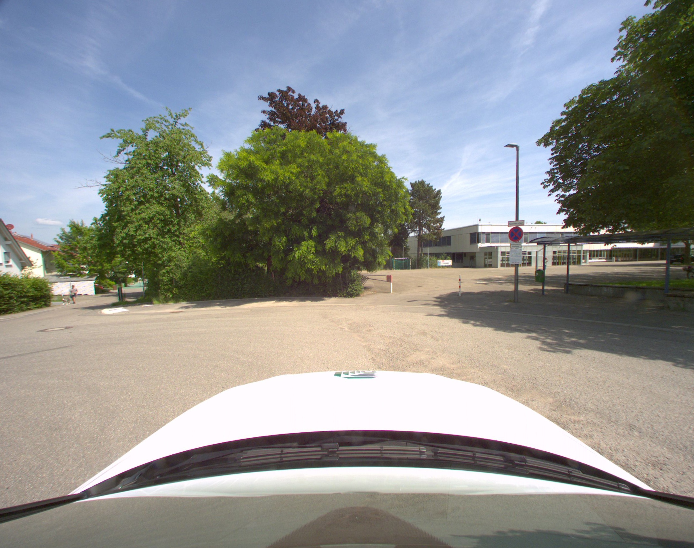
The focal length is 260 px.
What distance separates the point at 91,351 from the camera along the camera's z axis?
5.84 m

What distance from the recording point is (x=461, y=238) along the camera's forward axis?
53.2m

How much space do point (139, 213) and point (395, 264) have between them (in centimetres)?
3942

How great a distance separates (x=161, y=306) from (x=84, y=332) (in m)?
6.56

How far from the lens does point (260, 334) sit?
6879mm

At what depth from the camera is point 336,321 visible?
8.41 metres

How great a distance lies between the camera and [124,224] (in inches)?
556

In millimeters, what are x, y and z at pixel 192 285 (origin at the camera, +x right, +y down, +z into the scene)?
(-9093, 720, 14789)

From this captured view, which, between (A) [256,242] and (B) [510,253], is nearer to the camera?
(A) [256,242]

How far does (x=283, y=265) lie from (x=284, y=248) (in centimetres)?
263

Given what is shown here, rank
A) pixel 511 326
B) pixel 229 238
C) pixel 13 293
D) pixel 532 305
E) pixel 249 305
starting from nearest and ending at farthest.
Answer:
pixel 511 326 < pixel 532 305 < pixel 249 305 < pixel 229 238 < pixel 13 293

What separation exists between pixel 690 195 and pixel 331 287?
1282cm

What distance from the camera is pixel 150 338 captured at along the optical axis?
703 cm

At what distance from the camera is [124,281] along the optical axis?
7429 centimetres

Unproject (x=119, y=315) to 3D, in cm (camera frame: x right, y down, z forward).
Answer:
(-1061, 194, 1187)

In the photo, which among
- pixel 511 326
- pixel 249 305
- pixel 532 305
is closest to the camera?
pixel 511 326

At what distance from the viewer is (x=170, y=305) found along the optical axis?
13975 millimetres

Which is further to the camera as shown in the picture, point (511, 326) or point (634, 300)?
point (634, 300)

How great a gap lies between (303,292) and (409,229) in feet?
135

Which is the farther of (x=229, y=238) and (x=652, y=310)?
(x=229, y=238)

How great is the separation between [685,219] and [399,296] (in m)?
11.3

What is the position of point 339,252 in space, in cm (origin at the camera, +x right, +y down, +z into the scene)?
(-64, -104, 1356)

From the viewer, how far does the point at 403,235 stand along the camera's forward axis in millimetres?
48170
